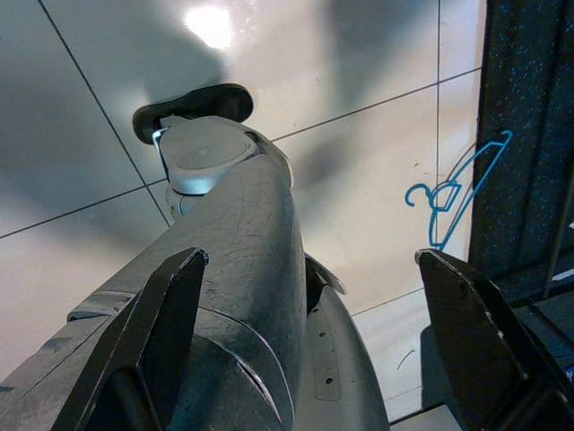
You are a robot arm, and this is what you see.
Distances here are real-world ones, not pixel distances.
Straight-line distance, point (348, 142) to point (3, 28)?
=> about 19.6 in
How far into the scene is point (139, 294), counting from the camera?
=> about 3.6 in
Can you measure point (73, 186) to point (139, 294)?
=> about 21.6 in
Depth reading at point (3, 28)?
=> about 17.1 in
I'm trying to tell which is farther from the camera, point (100, 252) or point (509, 175).
=> point (509, 175)
